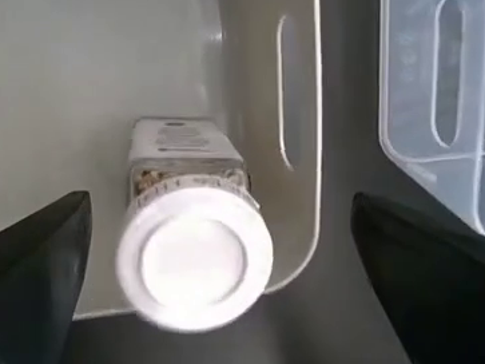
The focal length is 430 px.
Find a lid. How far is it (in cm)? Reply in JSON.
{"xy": [195, 254], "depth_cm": 11.5}
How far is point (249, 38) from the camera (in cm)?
19.1
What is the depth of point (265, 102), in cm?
18.4
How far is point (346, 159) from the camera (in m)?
0.24
